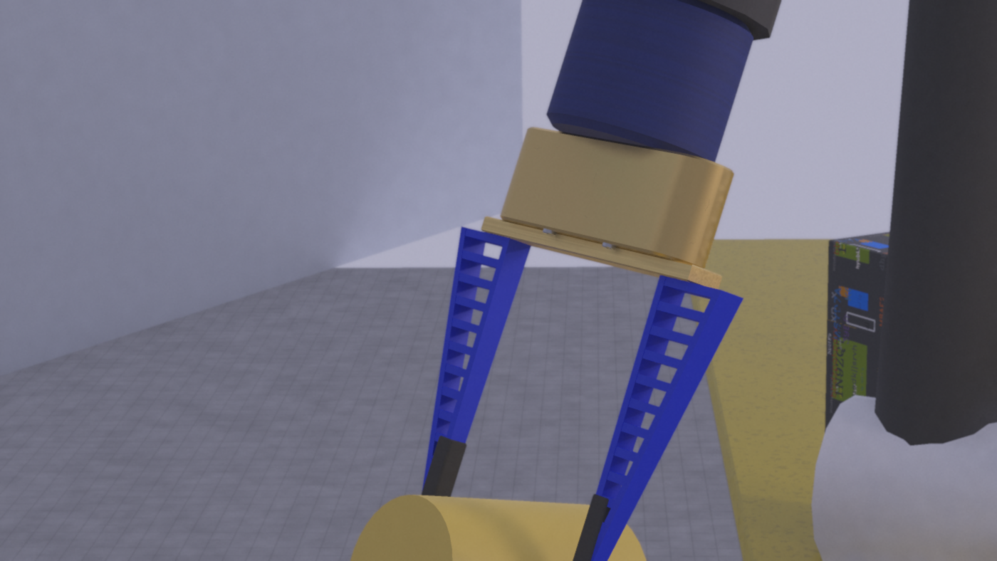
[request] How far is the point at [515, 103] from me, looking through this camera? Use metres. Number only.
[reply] 6.33
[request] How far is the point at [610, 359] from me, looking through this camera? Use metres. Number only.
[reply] 4.62
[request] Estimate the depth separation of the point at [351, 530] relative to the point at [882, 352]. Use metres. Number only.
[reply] 2.36
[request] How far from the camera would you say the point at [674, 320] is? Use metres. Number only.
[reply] 0.75
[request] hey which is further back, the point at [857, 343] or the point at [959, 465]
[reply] point at [857, 343]
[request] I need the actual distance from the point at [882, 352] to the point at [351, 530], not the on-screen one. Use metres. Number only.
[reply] 2.44
